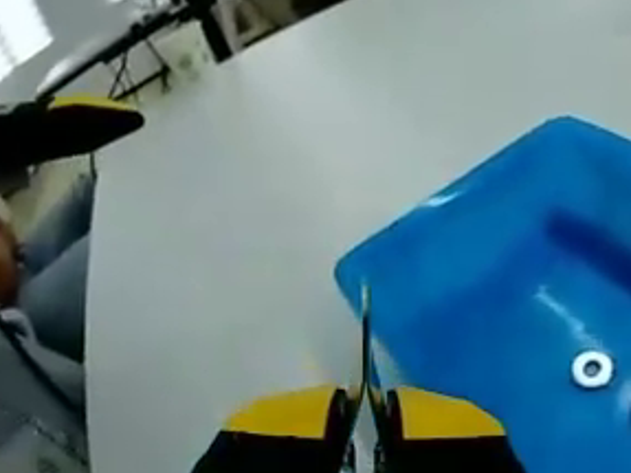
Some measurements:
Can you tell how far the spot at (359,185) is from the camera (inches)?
11.4 inches
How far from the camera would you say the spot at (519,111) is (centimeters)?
27.8 centimeters
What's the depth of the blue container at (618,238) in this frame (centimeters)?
16.7 centimeters
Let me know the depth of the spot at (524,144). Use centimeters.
17.3 centimeters
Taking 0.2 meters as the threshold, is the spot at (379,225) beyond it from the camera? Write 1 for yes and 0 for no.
1
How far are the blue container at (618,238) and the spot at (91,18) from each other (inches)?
173.4 inches
